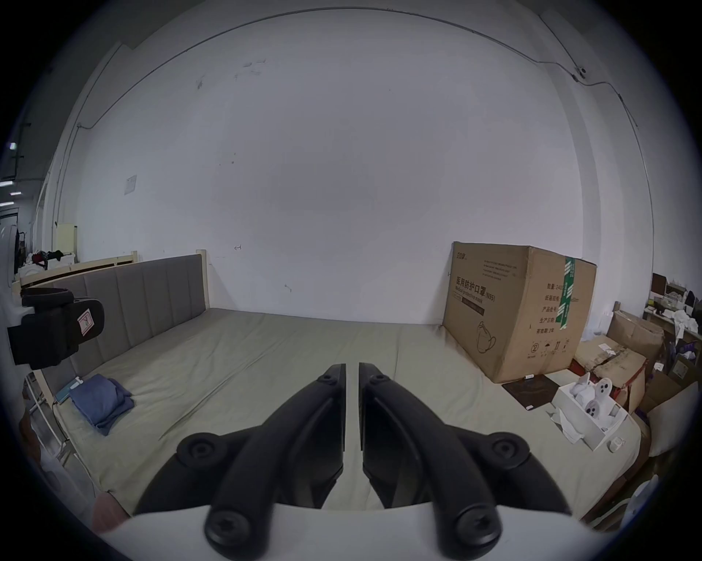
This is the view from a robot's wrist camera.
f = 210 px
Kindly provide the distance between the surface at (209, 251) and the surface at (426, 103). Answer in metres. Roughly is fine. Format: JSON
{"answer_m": 1.63}
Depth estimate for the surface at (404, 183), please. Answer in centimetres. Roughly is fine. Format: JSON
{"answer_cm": 102}
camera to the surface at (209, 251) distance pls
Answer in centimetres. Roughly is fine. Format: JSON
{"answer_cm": 112}
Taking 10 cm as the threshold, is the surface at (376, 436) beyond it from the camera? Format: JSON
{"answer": false}
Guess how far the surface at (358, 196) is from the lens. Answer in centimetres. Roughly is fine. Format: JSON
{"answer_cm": 105}
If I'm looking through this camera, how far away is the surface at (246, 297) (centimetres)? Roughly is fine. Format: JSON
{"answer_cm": 117}
